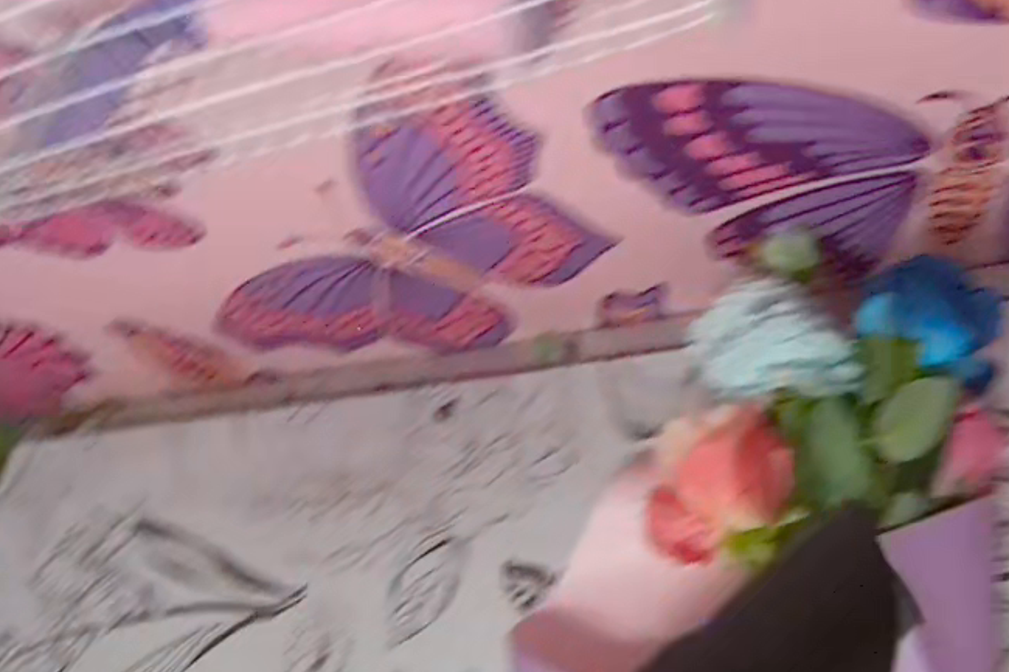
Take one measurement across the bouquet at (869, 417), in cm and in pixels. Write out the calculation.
Real size ≈ 13.8 cm
Edges: (706, 392), (1005, 439)
Size in the image = √((1005 − 706)² + (439 − 392)²) = 303 px
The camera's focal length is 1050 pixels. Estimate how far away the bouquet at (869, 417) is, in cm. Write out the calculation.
Depth = focal length × real size ÷ size in the image = 1050 × 13.8 ÷ 303 = 47.8 cm
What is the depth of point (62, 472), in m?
0.801
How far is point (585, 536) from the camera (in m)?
0.576
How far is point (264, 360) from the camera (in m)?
0.756
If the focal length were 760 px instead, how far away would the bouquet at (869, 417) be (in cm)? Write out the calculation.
Depth = focal length × real size ÷ size in the image = 760 × 13.8 ÷ 303 = 34.6 cm
